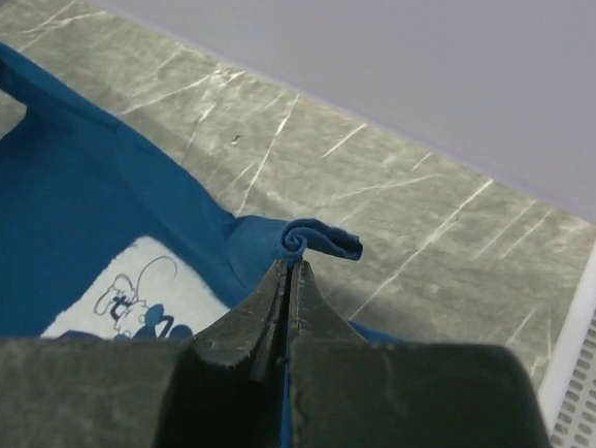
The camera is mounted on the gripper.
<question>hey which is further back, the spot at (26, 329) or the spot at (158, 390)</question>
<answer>The spot at (26, 329).</answer>
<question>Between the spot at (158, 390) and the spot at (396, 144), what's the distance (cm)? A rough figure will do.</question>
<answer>44 centimeters.</answer>
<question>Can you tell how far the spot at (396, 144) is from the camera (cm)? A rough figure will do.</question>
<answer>45 centimeters.</answer>
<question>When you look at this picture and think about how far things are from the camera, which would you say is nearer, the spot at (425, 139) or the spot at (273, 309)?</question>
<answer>The spot at (273, 309).</answer>
